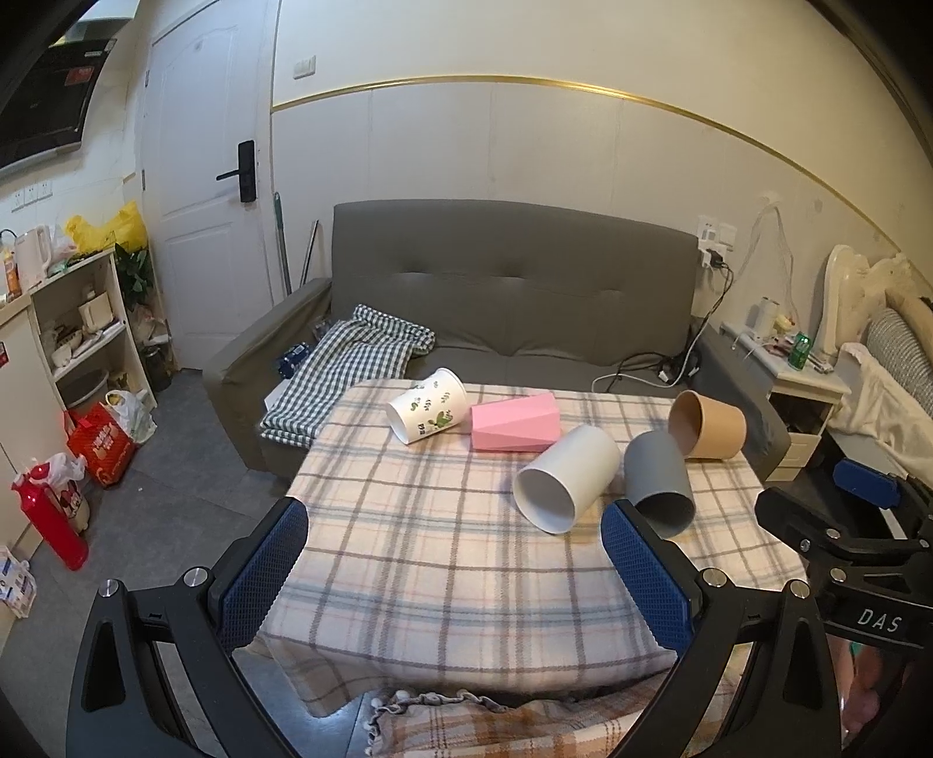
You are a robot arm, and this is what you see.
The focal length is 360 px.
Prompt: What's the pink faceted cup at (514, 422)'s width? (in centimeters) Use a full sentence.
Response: The estimated width of the pink faceted cup at (514, 422) is 6 centimeters.

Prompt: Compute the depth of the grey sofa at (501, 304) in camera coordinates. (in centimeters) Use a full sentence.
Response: The camera sees the grey sofa at (501, 304) at a depth of 103 centimeters.

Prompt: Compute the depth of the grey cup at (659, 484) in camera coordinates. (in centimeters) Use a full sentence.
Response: From the lens, the grey cup at (659, 484) is about 28 centimeters away.

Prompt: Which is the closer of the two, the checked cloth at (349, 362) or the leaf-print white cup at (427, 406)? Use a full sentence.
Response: Weighing the checked cloth at (349, 362) against the leaf-print white cup at (427, 406) for camera distance, the nearer is the leaf-print white cup.

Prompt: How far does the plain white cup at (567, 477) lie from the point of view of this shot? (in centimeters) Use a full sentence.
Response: The plain white cup at (567, 477) has a depth from the camera of 29 centimeters.

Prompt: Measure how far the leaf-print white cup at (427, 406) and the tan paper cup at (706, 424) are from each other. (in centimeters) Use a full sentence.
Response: Going straight from the leaf-print white cup at (427, 406) to the tan paper cup at (706, 424) covers 33 centimeters.

